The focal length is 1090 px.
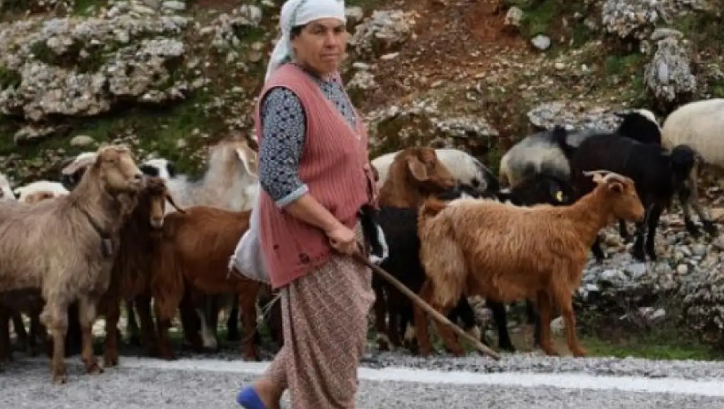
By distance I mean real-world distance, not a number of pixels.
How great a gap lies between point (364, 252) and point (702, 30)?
31.0 feet

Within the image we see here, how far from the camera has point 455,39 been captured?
15.1 m

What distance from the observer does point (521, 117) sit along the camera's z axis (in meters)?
13.2

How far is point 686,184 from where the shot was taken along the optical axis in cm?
1087

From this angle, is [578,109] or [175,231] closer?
[175,231]

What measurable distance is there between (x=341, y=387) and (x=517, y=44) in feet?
33.9

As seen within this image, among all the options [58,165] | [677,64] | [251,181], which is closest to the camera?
[251,181]

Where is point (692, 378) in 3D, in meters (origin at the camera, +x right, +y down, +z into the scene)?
(1.81, 0.96, 6.06)

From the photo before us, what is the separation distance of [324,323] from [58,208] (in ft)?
12.0

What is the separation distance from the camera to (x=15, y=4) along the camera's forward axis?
1784 centimetres

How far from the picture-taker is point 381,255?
543 cm

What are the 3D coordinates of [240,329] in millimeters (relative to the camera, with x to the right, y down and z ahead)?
(-1123, 1151, 10062)

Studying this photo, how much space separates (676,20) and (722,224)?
3422 millimetres

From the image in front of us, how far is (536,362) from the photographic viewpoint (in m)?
6.77

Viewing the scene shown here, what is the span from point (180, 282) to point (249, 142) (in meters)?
3.01

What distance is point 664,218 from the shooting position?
1179 cm

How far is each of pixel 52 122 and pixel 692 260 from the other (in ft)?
29.8

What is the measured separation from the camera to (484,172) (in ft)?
37.9

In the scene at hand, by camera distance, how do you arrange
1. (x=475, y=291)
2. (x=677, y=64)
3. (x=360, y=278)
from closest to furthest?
(x=360, y=278), (x=475, y=291), (x=677, y=64)

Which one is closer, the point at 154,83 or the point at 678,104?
the point at 678,104

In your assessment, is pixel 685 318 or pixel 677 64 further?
pixel 677 64

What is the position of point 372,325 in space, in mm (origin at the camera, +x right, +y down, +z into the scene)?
(96, 1105, 10035)

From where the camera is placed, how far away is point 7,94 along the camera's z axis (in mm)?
15688
